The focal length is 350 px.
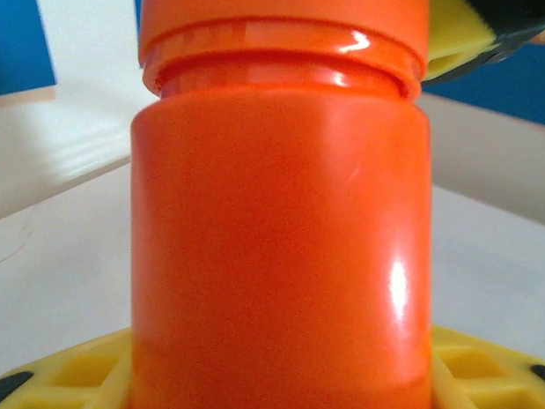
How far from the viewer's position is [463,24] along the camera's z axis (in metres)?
0.08

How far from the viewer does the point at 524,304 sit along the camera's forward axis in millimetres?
383

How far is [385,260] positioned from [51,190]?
506mm

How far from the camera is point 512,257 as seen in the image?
1.475 feet

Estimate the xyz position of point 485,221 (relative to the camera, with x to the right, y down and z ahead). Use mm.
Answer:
(320, 26, 514)

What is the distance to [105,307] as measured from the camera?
0.32m

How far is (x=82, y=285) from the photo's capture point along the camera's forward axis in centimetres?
33.4

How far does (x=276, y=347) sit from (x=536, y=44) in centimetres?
62.4

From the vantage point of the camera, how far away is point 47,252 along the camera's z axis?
1.189 feet

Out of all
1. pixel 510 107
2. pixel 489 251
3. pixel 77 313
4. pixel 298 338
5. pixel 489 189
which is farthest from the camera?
pixel 489 189

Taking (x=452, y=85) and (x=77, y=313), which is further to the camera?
(x=452, y=85)

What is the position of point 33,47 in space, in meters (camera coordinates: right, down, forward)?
(-0.260, -0.171, 0.374)

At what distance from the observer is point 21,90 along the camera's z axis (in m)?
0.38

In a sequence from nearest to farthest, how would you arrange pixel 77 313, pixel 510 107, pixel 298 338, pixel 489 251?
1. pixel 298 338
2. pixel 77 313
3. pixel 489 251
4. pixel 510 107

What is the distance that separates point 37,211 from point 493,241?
0.59m

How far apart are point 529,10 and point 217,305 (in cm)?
10.3

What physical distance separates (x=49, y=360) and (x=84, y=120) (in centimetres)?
46.5

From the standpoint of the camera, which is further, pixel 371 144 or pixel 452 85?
pixel 452 85

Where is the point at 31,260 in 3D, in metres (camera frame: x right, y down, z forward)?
(-0.246, 0.057, 0.351)

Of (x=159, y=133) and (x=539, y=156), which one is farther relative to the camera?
(x=539, y=156)

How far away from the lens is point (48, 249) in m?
0.36

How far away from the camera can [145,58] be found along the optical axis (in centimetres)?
6.1

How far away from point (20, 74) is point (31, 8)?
0.225 feet
